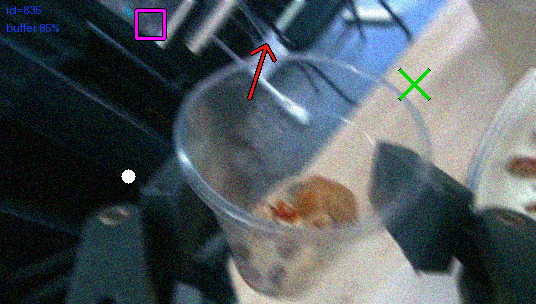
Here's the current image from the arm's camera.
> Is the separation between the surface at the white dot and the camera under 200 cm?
yes
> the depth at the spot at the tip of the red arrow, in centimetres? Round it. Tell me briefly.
Depth: 168 cm.
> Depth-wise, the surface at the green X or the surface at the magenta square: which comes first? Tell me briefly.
The surface at the green X, it seems.
